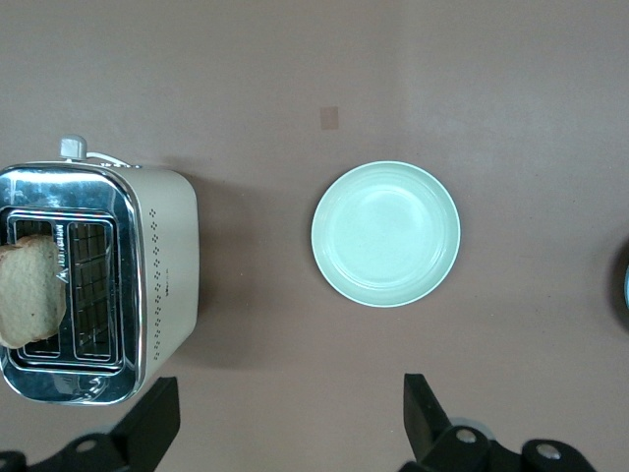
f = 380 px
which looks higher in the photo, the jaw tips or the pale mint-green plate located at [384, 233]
The pale mint-green plate located at [384, 233] is higher in the photo.

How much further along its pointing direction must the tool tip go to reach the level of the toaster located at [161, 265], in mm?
Approx. 249 millimetres.

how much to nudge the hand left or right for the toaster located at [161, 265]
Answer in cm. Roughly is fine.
Roughly 16 centimetres left.

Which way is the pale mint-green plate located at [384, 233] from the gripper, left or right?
Right.

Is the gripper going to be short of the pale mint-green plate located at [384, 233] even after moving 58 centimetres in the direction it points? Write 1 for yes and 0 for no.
0

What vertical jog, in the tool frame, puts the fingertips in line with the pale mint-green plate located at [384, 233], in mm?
The gripper should go 39 millimetres up.

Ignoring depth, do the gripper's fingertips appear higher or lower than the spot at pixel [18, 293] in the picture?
In the picture, the gripper's fingertips appear lower than the spot at pixel [18, 293].

